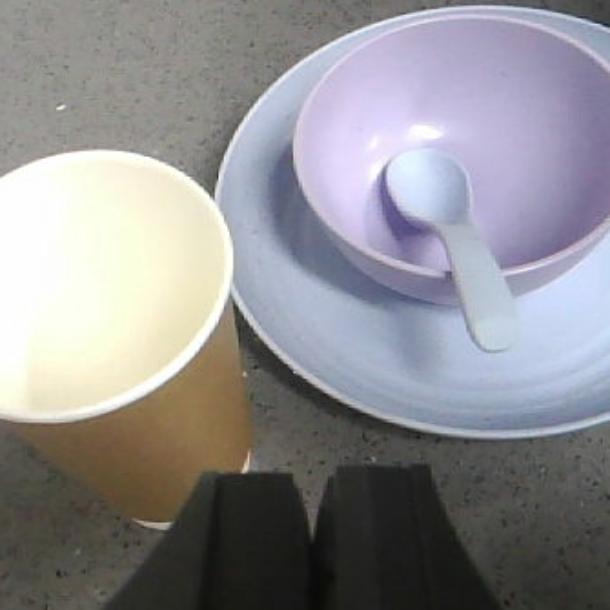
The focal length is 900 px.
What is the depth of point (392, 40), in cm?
38.9
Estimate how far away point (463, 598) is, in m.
0.09
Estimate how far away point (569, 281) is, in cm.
37.2
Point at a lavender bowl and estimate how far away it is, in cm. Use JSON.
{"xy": [534, 113], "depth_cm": 39.3}
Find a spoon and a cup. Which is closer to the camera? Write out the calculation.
Spoon: at (428, 183), depth: about 40.1 cm
Cup: at (71, 310), depth: about 30.2 cm
Comparison: 30.2 < 40.1
Answer: cup
